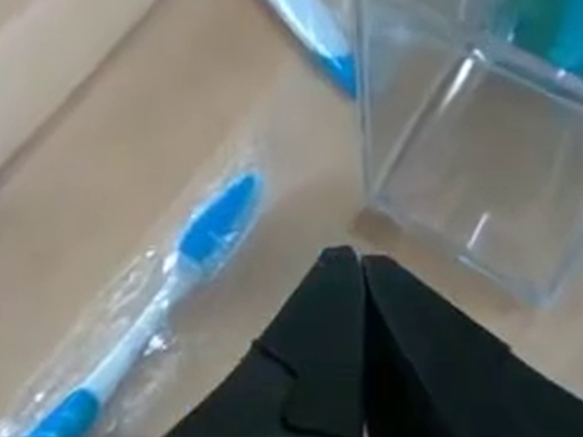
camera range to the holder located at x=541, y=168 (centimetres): 19.5
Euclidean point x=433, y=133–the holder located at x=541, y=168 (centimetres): 2.9
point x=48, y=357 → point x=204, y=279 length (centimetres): 4.0
